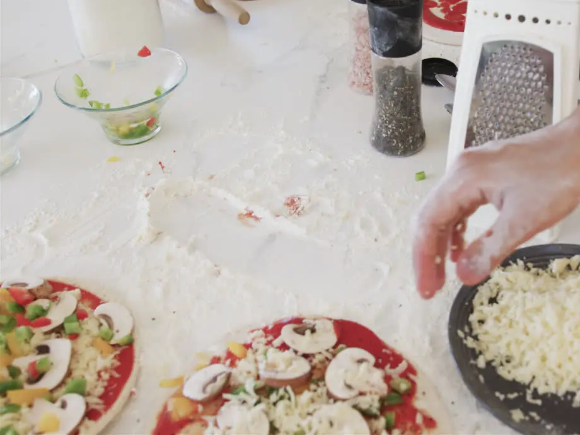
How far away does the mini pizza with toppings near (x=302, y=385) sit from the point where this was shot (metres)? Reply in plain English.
The mini pizza with toppings near (x=302, y=385) sits 0.66 m from the camera.
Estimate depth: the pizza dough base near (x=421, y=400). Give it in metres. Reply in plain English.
The pizza dough base near (x=421, y=400) lies at roughly 0.66 m from the camera.
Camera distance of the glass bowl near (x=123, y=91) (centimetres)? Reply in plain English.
The distance between the lens and the glass bowl near (x=123, y=91) is 99 cm.
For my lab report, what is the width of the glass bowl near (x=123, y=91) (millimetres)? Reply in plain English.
The width of the glass bowl near (x=123, y=91) is 138 mm.
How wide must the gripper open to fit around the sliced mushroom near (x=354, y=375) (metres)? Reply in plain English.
A gripper closing on the sliced mushroom near (x=354, y=375) needs an opening of about 0.04 m.
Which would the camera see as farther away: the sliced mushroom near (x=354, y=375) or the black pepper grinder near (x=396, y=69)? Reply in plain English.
From the camera's viewpoint, the farther of the sliced mushroom near (x=354, y=375) and the black pepper grinder near (x=396, y=69) is the black pepper grinder.
